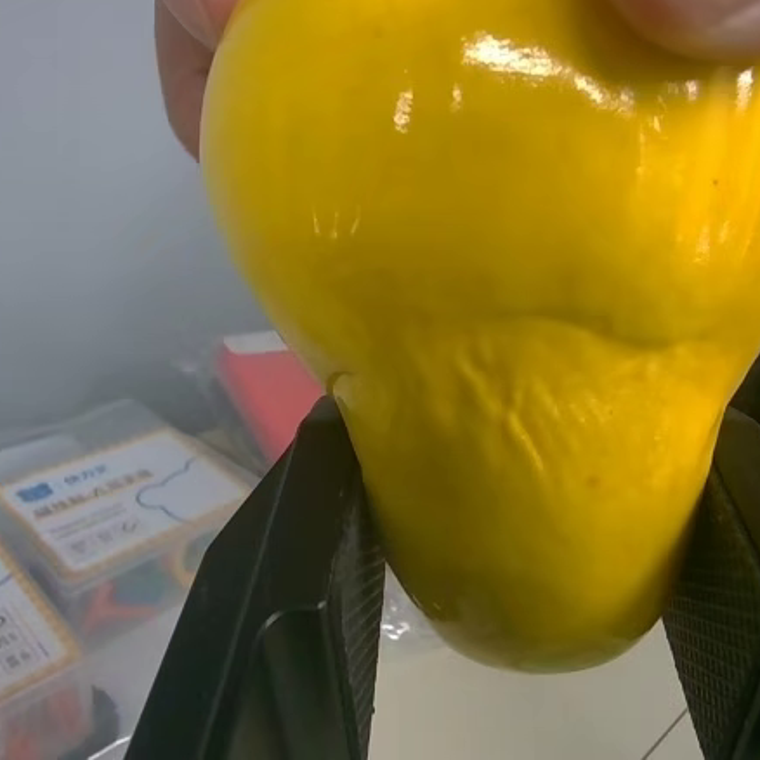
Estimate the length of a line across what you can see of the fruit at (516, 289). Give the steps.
Physical size ≈ 5.4 cm
Endpoints: (206, 181), (747, 370)
Size in the image = √((747 - 206)² + (370 - 181)²) = 573 px
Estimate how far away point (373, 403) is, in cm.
6.5
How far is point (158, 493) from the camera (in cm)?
41.1
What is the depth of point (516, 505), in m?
0.062
